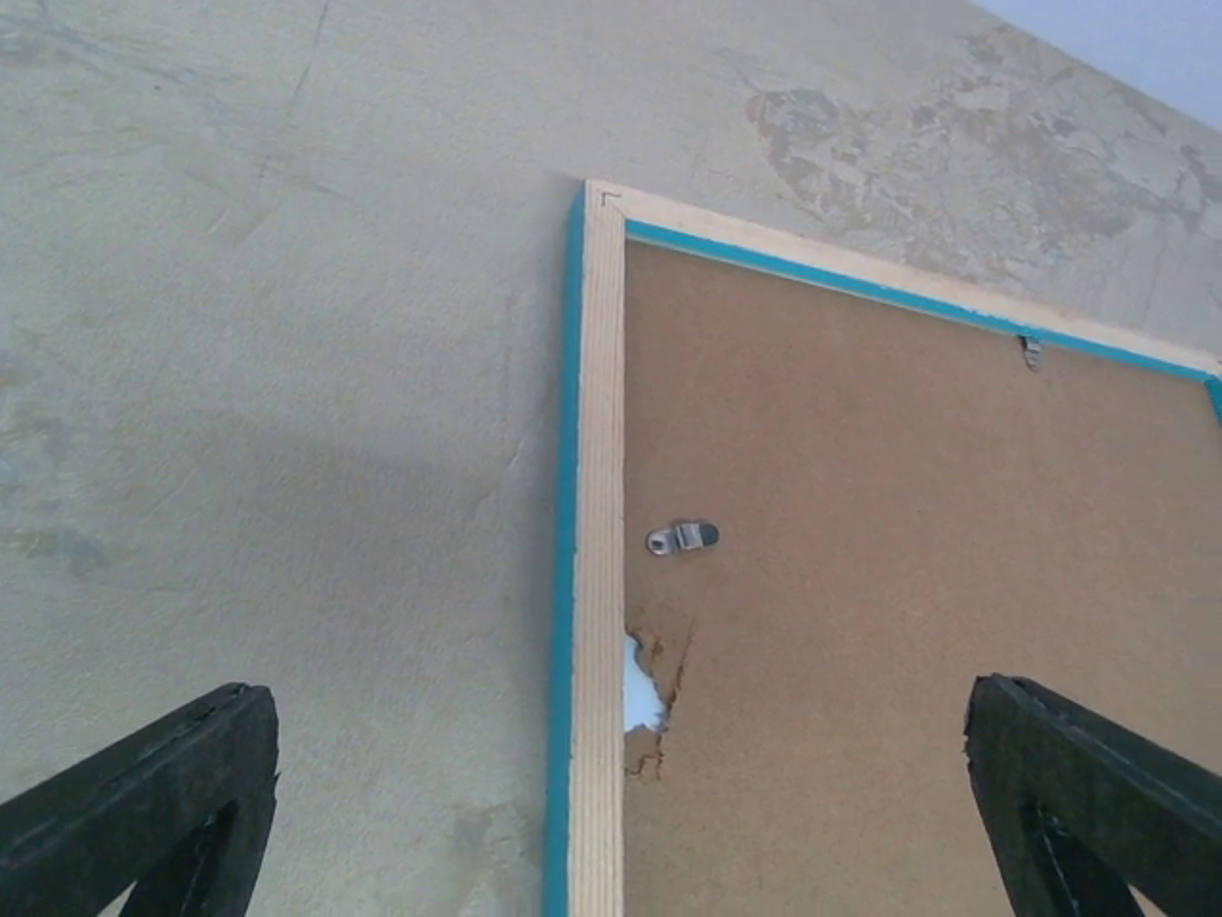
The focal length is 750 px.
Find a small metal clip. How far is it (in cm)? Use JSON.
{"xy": [684, 535], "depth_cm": 23.6}
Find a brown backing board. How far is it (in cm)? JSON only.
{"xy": [944, 514], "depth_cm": 28.1}
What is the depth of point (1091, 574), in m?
0.297
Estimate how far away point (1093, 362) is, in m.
0.347
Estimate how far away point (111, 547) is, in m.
0.183
